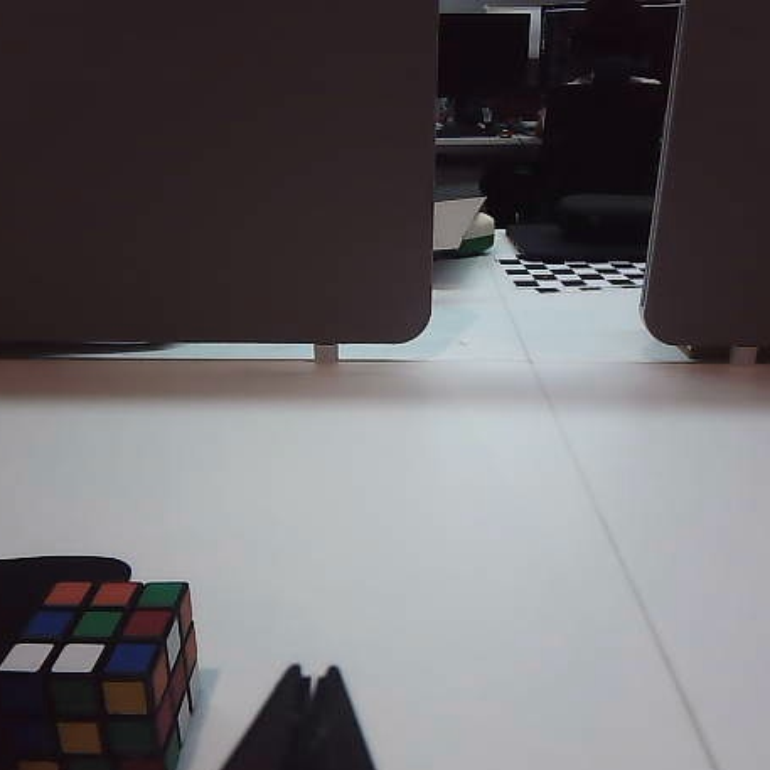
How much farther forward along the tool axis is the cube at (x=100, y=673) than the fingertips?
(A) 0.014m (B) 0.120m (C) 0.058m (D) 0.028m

B

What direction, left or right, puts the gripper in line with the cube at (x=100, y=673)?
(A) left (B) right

A

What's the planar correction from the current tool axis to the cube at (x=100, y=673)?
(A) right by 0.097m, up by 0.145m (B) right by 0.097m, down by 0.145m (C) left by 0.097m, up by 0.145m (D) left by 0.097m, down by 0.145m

D

